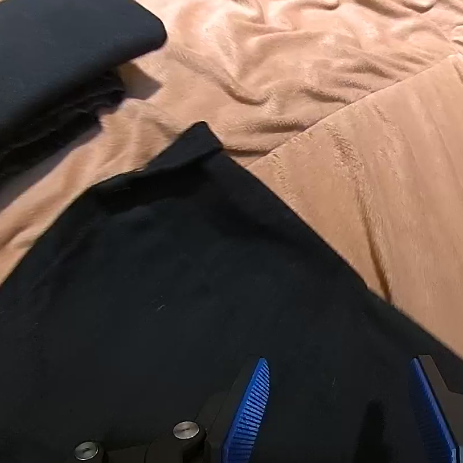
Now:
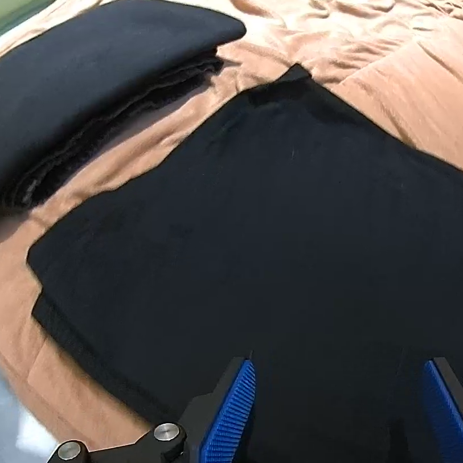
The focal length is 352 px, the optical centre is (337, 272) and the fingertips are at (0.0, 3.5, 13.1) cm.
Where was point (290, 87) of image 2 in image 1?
[171, 178]
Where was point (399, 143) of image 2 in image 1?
[358, 289]
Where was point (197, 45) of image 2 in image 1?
[74, 73]
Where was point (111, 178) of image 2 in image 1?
out of view
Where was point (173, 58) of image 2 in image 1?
[37, 98]
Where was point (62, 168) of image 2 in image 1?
out of view
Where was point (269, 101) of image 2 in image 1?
[135, 204]
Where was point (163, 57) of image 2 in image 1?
[22, 99]
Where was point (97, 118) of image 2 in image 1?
out of view
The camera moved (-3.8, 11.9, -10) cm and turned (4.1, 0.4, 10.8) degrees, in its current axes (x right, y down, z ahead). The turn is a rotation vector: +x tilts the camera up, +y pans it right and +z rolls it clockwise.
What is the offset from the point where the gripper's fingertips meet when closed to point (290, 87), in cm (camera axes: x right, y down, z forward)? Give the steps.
Match in image 1: (171, 178)
Lens distortion: too large to triangulate
Depth ≈ 23.2 cm
Right of the camera ≈ -3.5 cm
Down from the camera ≈ -13.6 cm
From the fingertips = (right, down, depth) − fingertips = (-3.5, -13.6, 23.2) − (0.0, 3.5, 13.1) = (-3.5, -17.1, 10.1) cm
If I closed now, would that point be between the fingertips? no
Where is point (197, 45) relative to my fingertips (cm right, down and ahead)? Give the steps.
Match in image 1: (74, 73)
Lens distortion: too large to triangulate
Depth ≈ 22.4 cm
Right of the camera ≈ -11.3 cm
Down from the camera ≈ -18.3 cm
From the fingertips = (right, down, depth) − fingertips = (-11.3, -18.3, 22.4) − (0.0, 3.5, 13.1) = (-11.3, -21.8, 9.3) cm
If I closed now, would that point be between the fingertips? no
